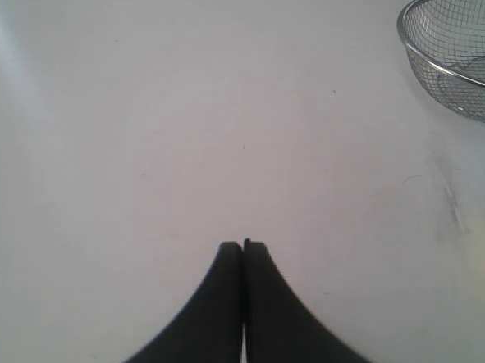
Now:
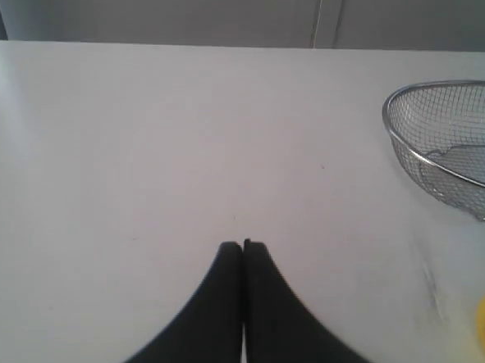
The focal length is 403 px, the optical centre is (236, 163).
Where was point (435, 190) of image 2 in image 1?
[455, 105]
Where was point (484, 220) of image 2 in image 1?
out of view
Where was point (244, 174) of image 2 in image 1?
[254, 105]
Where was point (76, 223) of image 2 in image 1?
[88, 166]
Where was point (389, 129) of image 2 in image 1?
[405, 42]
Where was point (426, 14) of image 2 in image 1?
out of view
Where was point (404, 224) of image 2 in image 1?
[423, 142]
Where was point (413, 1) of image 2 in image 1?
out of view
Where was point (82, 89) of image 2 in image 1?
[80, 33]
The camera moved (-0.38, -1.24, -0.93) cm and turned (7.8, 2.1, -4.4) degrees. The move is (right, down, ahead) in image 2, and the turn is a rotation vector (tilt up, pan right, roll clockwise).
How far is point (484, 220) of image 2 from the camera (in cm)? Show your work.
In image 1: out of view, so can't triangulate
Depth by eye ~ 37.0 cm
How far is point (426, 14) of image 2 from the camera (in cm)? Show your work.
In image 1: out of view, so can't triangulate
Depth by eye ~ 98.0 cm
